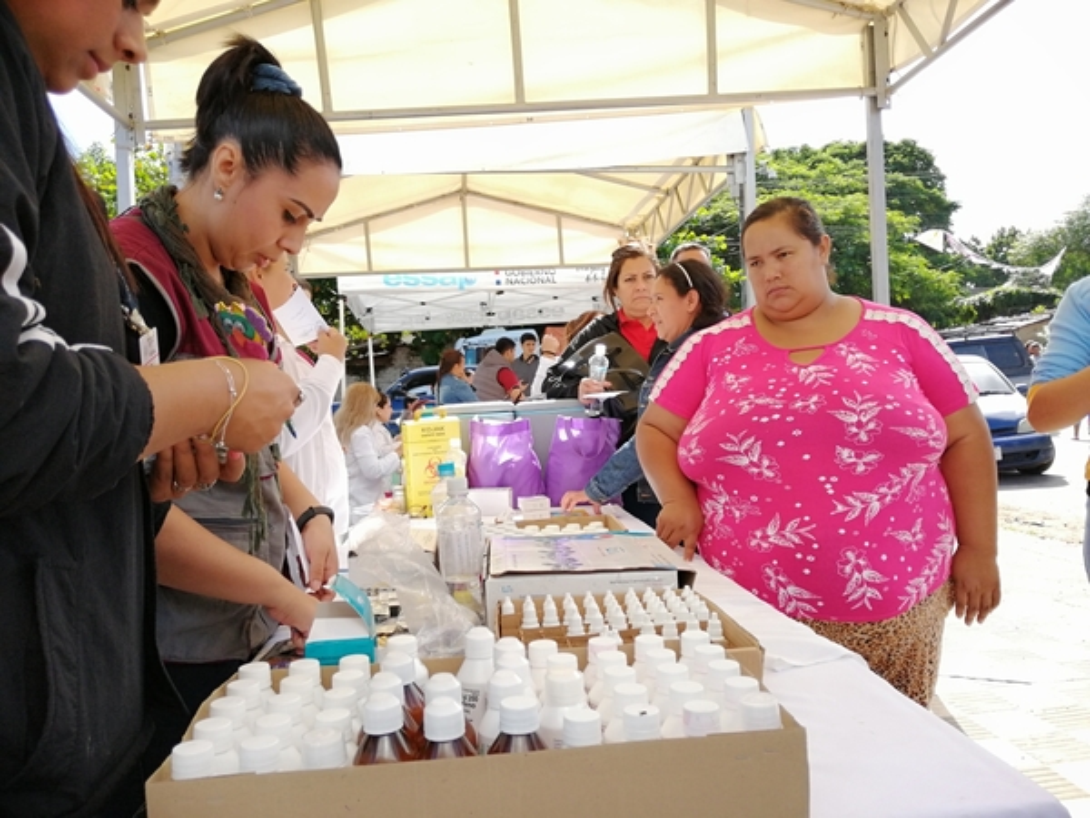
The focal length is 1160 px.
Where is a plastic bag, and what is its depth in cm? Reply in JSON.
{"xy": [411, 584], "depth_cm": 160.5}
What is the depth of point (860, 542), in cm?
179.9
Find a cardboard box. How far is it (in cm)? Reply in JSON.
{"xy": [729, 642], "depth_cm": 131.5}
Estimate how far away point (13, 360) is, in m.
0.895
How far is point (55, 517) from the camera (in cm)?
100.9
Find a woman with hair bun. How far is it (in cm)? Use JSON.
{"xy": [231, 320], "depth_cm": 145.7}
